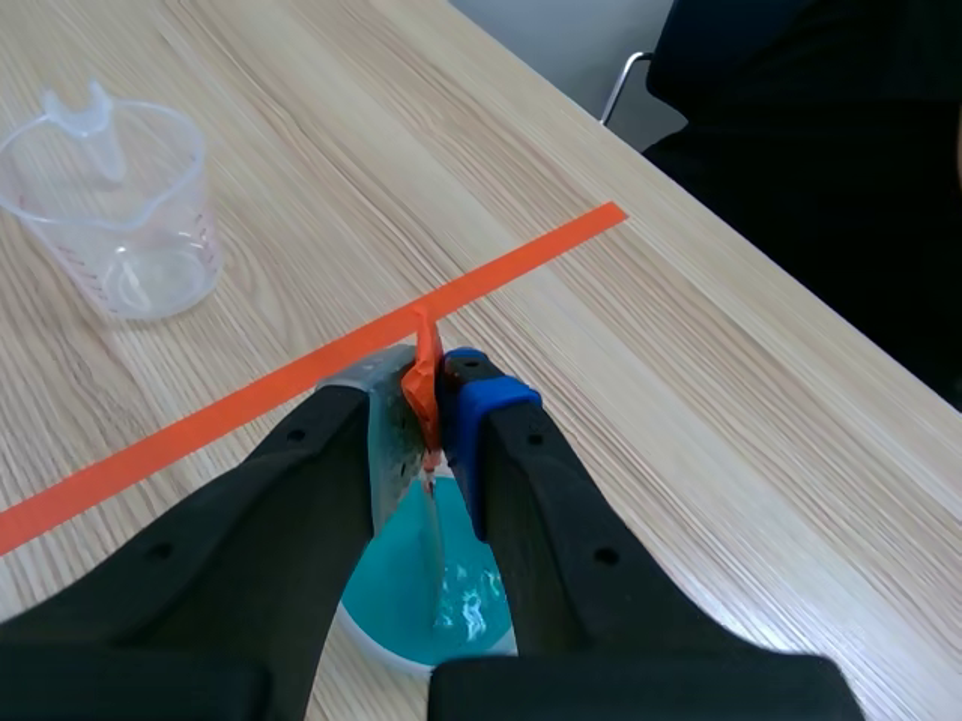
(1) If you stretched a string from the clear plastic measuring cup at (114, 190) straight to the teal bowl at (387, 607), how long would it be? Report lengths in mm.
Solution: 286
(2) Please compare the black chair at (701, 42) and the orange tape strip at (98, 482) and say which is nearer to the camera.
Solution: orange tape strip
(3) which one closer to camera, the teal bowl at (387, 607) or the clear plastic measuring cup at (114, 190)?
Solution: teal bowl
